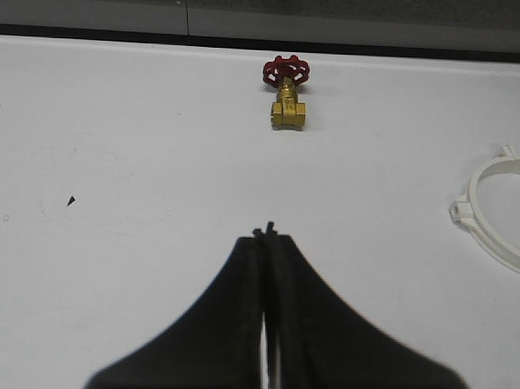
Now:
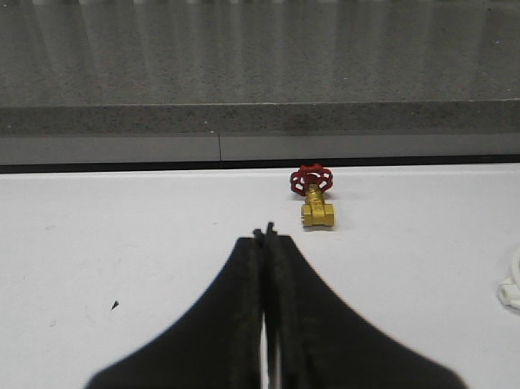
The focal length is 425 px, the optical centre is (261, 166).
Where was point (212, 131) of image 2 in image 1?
[178, 1]
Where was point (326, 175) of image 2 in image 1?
[303, 68]
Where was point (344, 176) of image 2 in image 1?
[321, 66]
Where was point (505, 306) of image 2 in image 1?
[455, 221]
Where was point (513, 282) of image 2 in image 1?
[467, 200]
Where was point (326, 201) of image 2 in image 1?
[299, 98]
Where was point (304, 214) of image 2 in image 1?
[274, 113]
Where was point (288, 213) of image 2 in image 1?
[257, 107]
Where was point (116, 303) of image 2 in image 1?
[73, 199]
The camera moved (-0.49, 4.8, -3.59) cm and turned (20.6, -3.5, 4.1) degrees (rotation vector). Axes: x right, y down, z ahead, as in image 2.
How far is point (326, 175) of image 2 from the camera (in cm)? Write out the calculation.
In image 1: (303, 68)
Lens distortion: small
Without the rotation = (303, 68) rotated by (-20.6, 3.5, -4.1) degrees = (327, 219)
Parallax in y = 219 - 175 = 44 px
Pixels from centre = 219 - 166 = 53 px
Depth = (focal length × move down - pixels from centre × move ahead) / parallax = (425 × 4.8 - 53 × (-3.59)) / 44 = (2040 - (-190.27)) / 44 = 2230.27 / 44 = 50.7 cm
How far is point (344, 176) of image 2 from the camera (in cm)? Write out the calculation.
In image 1: (321, 66)
Lens distortion: small
Without the rotation = (321, 66) rotated by (-20.6, 3.5, -4.1) degrees = (345, 216)
Parallax in y = 216 - 176 = 40 px
Pixels from centre = 216 - 166 = 50 px
Depth = (focal length × move down - pixels from centre × move ahead) / parallax = (425 × 4.8 - 50 × (-3.59)) / 40 = (2040 - (-179.5)) / 40 = 2219.5 / 40 = 55.5 cm
